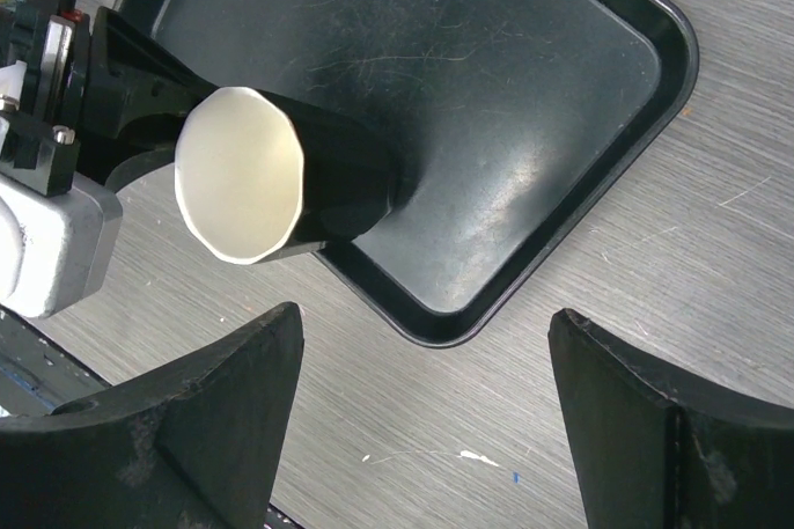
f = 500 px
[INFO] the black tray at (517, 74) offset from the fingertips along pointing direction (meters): 0.19
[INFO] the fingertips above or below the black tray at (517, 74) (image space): below
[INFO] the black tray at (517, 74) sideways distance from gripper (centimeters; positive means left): -5
